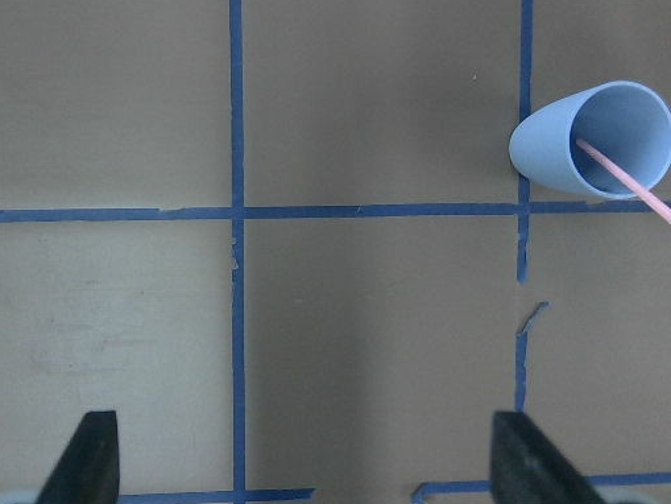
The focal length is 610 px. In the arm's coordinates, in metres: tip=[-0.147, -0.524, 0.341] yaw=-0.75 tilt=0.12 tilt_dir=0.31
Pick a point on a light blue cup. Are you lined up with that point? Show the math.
Light blue cup: pixel (622, 118)
Where the gripper would land: (246, 274)
Offset right in the picture ≈ 0.278 m
Offset up in the picture ≈ 0.117 m
Picture right, in the arm's axes = (cos(yaw), sin(yaw)) = (cos(-0.75), sin(-0.75)) = (0.732, -0.682)
Picture up, in the arm's axes = (-sin(yaw), cos(yaw)) = (0.682, 0.732)
Move = offset right × picture right + offset up × picture up = 0.278 × (0.732, -0.682) + 0.117 × (0.682, 0.732) = (0.283, -0.104) m
Goal = tip + move = (-0.147, -0.524) + (0.283, -0.104) = (0.136, -0.628) m
Length of the move = √(0.283² + (-0.104)²) = 0.302 m
Lined up (within 0.02 m)? 0.302 ≥ 0.02, so no
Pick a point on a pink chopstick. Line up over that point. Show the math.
Pink chopstick: pixel (625, 178)
Where the gripper would land: (246, 274)
Offset right in the picture ≈ 0.256 m
Offset up in the picture ≈ 0.070 m
Picture right, in the arm's axes = (cos(yaw), sin(yaw)) = (cos(-0.75), sin(-0.75)) = (0.732, -0.682)
Picture up, in the arm's axes = (-sin(yaw), cos(yaw)) = (0.682, 0.732)
Move = offset right × picture right + offset up × picture up = 0.256 × (0.732, -0.682) + 0.070 × (0.682, 0.732) = (0.235, -0.123) m
Goal = tip + move = (-0.147, -0.524) + (0.235, -0.123) = (0.088, -0.647) m
Length of the move = √(0.235² + (-0.123)²) = 0.265 m
Lined up to begin with (within 0.02 m)? 0.265 ≥ 0.02, so no
